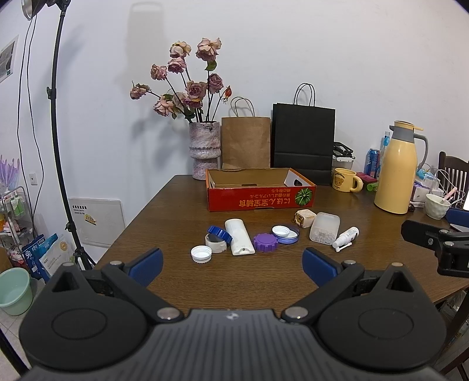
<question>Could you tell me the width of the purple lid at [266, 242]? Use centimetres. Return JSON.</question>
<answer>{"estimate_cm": 5.1}</answer>
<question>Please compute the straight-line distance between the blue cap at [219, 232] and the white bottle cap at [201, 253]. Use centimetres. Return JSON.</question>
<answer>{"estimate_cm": 5.8}</answer>
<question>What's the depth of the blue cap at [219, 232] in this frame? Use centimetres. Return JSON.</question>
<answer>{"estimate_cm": 43.8}</answer>
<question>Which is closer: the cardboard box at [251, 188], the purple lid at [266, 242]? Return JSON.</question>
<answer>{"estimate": "purple lid"}</answer>
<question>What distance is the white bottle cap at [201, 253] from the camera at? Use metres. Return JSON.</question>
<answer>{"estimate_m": 0.409}</answer>
